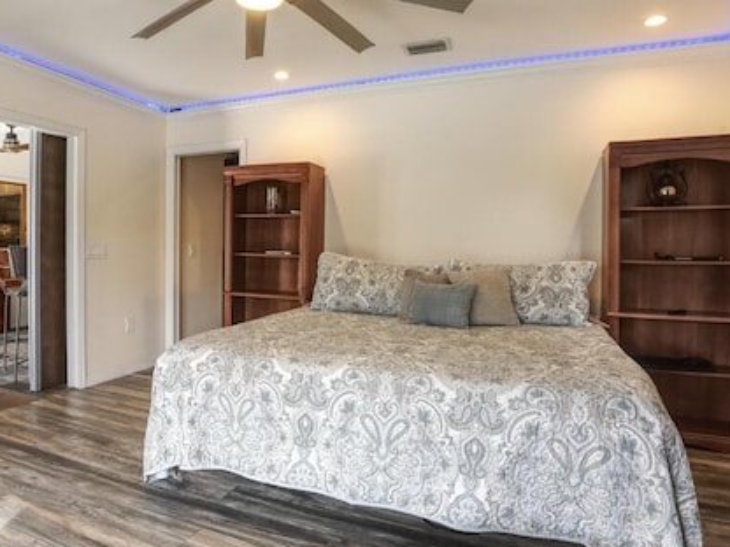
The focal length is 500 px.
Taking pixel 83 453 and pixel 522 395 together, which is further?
pixel 83 453

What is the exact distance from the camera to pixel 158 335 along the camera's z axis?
4.68m

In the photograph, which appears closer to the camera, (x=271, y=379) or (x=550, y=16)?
(x=271, y=379)

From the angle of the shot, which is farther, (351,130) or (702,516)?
(351,130)

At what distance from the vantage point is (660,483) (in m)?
1.76

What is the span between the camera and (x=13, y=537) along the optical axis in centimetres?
184

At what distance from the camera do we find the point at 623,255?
142 inches

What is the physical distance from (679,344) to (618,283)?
0.62 metres

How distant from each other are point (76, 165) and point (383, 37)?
8.40ft

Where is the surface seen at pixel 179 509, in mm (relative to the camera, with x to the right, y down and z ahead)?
(-852, 1071, 2183)

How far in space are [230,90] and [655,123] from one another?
3.18 meters

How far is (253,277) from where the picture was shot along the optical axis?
4499 mm

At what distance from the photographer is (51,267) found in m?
3.73

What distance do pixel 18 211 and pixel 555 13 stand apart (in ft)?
23.1

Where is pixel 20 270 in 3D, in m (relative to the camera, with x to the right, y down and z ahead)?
(-3.28, -0.02, 4.28)

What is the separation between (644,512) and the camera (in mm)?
1778

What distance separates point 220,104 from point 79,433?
10.1 feet

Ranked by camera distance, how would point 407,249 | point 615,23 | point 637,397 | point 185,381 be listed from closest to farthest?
point 637,397, point 185,381, point 615,23, point 407,249

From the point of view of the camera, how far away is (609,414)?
183 centimetres

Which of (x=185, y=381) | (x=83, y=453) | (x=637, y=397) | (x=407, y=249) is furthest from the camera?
(x=407, y=249)

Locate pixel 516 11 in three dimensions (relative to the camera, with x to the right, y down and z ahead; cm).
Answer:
(83, -148, 291)

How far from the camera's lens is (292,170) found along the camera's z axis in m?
3.93

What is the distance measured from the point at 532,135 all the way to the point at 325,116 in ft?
5.36
